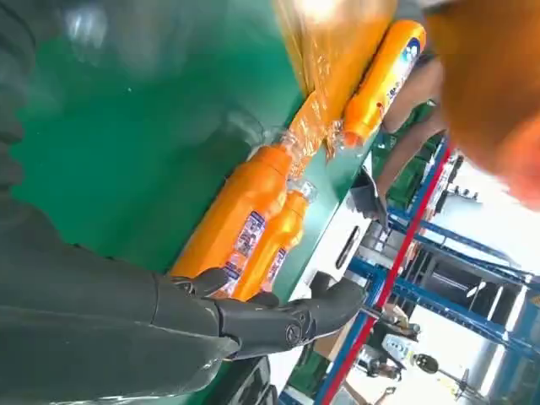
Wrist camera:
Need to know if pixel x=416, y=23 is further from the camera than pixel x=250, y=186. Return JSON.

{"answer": true}

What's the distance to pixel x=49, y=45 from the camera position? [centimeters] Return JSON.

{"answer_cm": 22.8}

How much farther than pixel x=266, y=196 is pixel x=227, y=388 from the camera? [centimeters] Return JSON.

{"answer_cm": 26.1}

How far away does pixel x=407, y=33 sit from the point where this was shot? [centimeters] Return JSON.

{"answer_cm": 70.8}

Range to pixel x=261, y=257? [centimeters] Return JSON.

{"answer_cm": 52.2}

